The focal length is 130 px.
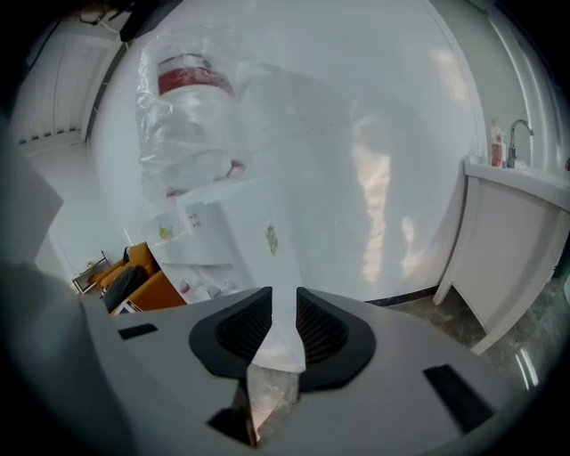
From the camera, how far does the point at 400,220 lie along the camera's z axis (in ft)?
1.36

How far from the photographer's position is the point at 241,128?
0.39 m

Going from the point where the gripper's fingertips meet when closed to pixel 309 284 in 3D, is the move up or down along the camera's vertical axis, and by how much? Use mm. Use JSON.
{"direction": "down", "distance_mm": 229}

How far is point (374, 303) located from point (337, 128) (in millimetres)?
839

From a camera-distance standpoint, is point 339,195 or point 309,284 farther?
point 309,284

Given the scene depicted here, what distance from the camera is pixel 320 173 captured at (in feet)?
1.36

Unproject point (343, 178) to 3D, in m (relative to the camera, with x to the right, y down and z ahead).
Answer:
(0.185, -0.151, 0.406)

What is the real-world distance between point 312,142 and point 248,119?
0.766ft

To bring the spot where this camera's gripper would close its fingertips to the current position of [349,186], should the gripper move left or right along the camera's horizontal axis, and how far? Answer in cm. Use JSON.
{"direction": "right", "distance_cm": 21.6}

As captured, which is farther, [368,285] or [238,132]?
[368,285]

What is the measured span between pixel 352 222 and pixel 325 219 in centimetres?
9.8

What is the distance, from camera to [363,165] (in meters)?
0.38

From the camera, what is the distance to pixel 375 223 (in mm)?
439

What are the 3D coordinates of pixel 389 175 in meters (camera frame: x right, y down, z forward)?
(0.344, -0.166, 0.368)

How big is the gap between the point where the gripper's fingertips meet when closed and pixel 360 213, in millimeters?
435

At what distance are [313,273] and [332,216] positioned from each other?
274mm

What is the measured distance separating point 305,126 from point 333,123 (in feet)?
0.29

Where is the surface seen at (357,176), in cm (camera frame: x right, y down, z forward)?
(23.2, -15.7, 39.4)

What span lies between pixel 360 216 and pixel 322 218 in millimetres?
135

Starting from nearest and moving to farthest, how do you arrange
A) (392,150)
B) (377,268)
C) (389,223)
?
(392,150)
(389,223)
(377,268)

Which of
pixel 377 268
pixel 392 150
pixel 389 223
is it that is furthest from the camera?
pixel 377 268

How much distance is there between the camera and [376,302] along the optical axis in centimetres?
59.4

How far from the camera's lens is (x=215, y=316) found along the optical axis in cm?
5.5

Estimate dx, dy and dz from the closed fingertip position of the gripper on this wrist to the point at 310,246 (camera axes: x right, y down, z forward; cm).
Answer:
(10.2, 3.1, 41.4)

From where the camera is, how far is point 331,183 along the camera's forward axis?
1.376ft

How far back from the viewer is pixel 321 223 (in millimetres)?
478
